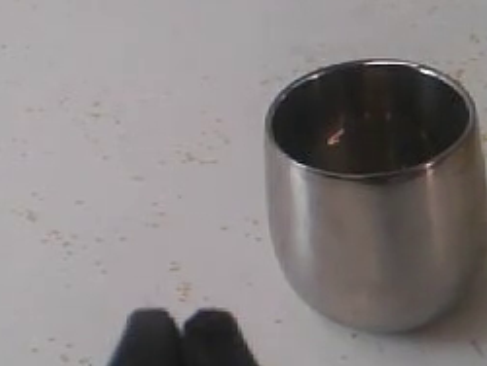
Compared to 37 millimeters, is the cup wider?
yes
